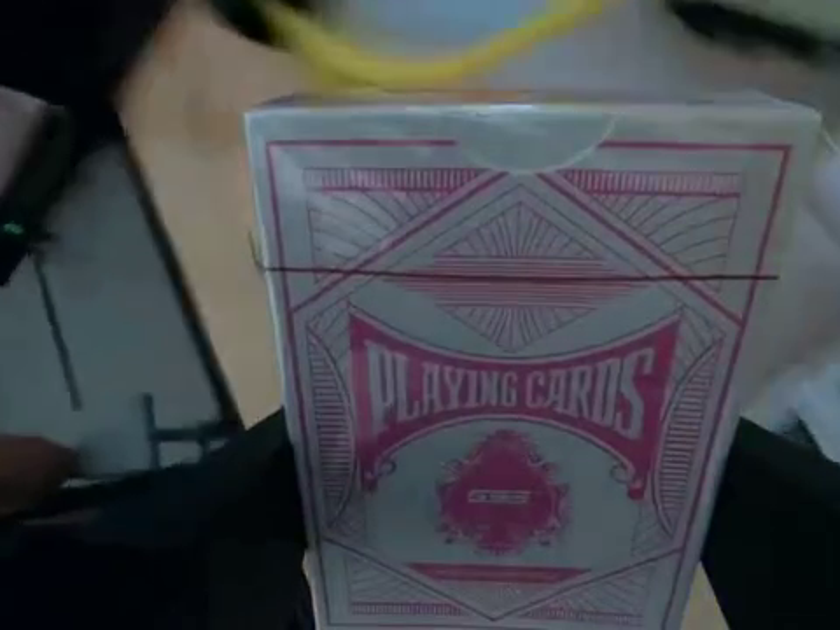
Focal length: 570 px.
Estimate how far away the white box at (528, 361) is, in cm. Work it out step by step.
True size ≈ 6.2 cm
Edge pixels: (280, 361), (742, 361)
Apparent size = 742 − 280 = 462 px
Distance = focal length × true size / apparent size = 570 × 6.2 / 462 = 7.6 cm
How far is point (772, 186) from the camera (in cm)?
6.6
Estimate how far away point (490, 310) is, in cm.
7.5
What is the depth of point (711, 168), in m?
0.065
